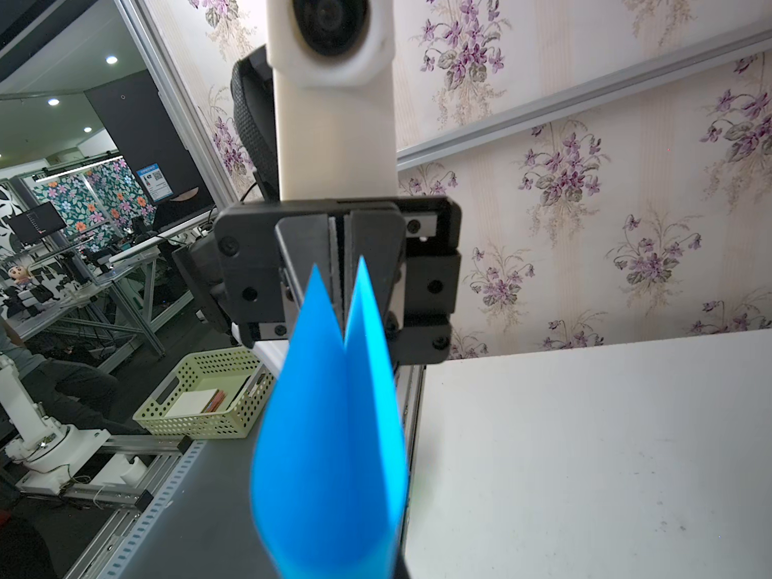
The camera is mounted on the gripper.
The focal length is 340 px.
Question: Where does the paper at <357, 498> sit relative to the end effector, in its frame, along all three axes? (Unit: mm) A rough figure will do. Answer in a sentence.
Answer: My fingers reach the paper at <357, 498> once I move 1 millimeter to the right, 38 millimeters up and 27 millimeters back.

